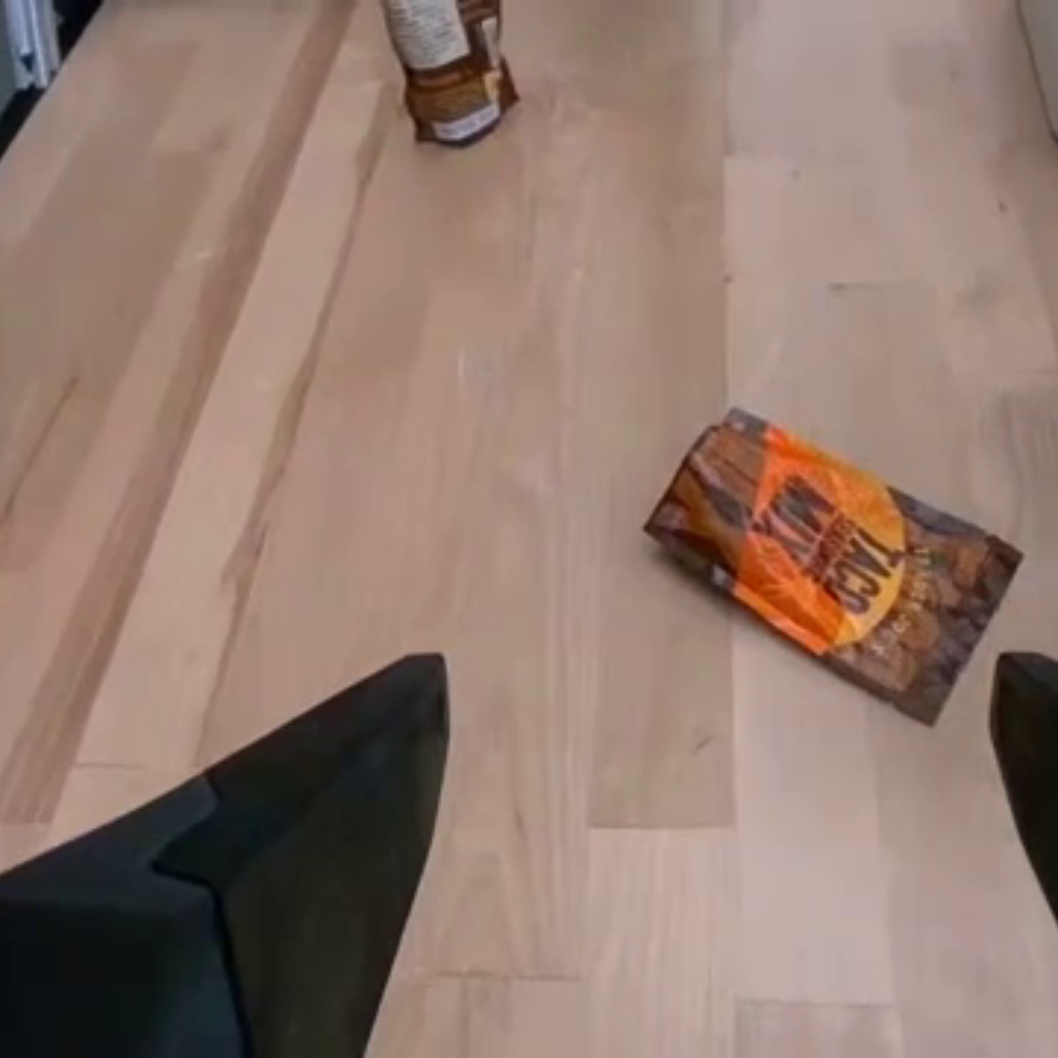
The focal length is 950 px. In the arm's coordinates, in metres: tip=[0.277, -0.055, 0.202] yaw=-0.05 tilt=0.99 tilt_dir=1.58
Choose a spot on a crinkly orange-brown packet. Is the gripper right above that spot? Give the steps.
Crinkly orange-brown packet: at (833, 559)
Going straight down, the gripper lands at: (726, 1015)
Offset right in the picture ≈ 0.046 m
Offset up in the picture ≈ 0.144 m
Picture right, in the arm's axes = (cos(yaw), sin(yaw)) = (cos(-0.05), sin(-0.05)) = (0.999, -0.050)
Picture up, in the arm's axes = (-sin(yaw), cos(yaw)) = (0.050, 0.999)
Move = offset right · picture right + offset up · picture up = 0.046 · (0.999, -0.050) + 0.144 · (0.050, 0.999) = (0.053, 0.142) m
Goal = tip + move = (0.277, -0.055) + (0.053, 0.142) = (0.330, 0.087) m
Length of the move = √(0.053² + 0.142²) = 0.152 m
Lined up (within 0.02 m)? 0.152 ≥ 0.02, so no
